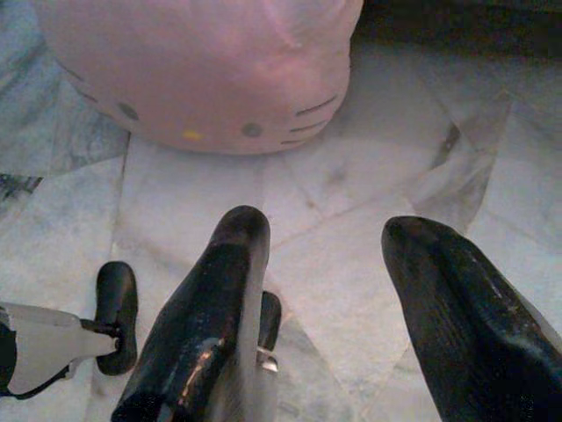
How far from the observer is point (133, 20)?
0.390 m

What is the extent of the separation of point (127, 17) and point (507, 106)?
2.246 ft

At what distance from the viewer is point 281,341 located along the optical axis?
2.023 feet

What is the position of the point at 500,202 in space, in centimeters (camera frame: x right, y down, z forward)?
(40.7, -0.7, 65.9)

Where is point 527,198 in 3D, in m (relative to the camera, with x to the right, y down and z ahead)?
(0.461, -0.016, 0.663)

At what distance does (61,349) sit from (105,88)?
0.345 metres

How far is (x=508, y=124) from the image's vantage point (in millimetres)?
689

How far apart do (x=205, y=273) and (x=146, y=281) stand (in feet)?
2.039

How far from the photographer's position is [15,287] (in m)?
0.634

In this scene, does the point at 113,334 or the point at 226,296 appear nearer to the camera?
the point at 226,296

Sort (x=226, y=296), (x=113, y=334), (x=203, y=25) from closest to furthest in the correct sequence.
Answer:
(x=226, y=296) < (x=203, y=25) < (x=113, y=334)

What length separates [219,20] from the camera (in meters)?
0.382

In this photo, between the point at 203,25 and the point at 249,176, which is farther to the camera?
the point at 249,176

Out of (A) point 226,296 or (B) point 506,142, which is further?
(B) point 506,142

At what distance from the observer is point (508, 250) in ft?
2.119

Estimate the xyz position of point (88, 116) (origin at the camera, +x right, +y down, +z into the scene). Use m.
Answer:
(-0.368, -0.172, 0.678)

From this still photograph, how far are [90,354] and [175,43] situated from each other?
17.06 inches

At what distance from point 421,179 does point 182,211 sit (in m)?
0.445

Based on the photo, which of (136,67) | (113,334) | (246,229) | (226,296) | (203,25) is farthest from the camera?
(113,334)

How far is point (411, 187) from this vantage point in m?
0.661

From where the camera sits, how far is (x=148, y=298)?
2.062ft

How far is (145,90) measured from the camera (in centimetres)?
47.2

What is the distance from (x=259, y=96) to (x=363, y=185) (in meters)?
0.293
